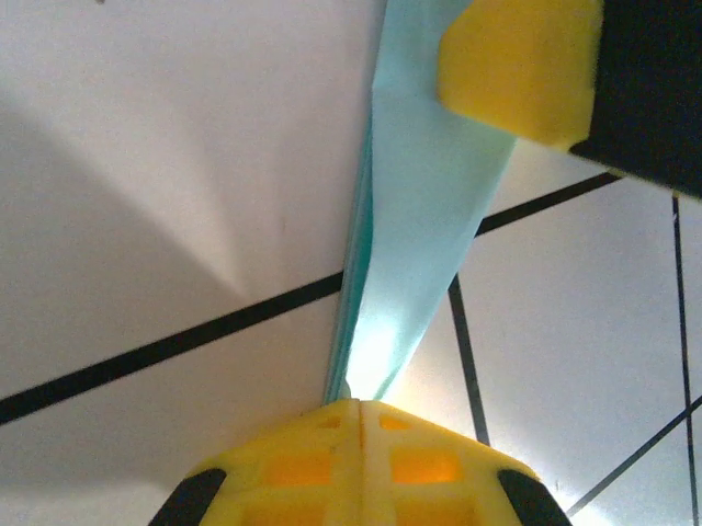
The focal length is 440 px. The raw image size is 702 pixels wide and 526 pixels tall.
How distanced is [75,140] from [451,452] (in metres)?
0.077

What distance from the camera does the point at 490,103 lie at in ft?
0.243

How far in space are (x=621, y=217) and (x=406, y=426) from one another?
0.336ft

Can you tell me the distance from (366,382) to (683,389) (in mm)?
141

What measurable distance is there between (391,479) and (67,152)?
6.9cm

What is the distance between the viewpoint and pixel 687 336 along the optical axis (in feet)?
0.525

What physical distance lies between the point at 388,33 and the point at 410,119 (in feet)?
0.059

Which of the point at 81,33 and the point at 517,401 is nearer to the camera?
the point at 81,33

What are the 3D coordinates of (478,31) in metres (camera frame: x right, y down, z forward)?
(0.023, -0.041, 0.076)

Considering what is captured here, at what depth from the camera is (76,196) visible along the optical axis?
0.068 meters

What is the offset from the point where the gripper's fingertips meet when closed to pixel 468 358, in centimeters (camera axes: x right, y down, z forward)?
(2.9, -1.0, 1.6)

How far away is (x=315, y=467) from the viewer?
0.072 meters

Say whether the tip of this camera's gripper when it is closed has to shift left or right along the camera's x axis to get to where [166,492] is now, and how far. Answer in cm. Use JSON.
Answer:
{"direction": "left", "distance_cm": 3.5}

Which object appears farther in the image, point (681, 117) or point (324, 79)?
point (324, 79)

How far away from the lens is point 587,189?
124mm

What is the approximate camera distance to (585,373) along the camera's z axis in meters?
0.134

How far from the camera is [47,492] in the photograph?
7.0 centimetres

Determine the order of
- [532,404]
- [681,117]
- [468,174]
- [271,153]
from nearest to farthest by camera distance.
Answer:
[681,117]
[271,153]
[468,174]
[532,404]

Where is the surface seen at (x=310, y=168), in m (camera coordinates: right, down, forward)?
(-0.007, -0.019, 0.085)

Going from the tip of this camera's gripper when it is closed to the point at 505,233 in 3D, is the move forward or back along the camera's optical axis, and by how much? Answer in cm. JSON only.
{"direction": "forward", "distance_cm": 1.7}

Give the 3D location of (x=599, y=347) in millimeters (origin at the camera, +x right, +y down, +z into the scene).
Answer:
(79, 26, 136)

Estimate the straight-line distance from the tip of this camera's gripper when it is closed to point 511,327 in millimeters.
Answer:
51

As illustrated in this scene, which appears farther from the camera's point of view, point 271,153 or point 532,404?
point 532,404

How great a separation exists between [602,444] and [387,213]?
0.114 m

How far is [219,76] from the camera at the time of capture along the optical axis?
76 millimetres

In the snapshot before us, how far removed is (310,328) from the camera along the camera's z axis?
8.9cm

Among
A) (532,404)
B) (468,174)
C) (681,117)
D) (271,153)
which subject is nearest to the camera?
(681,117)
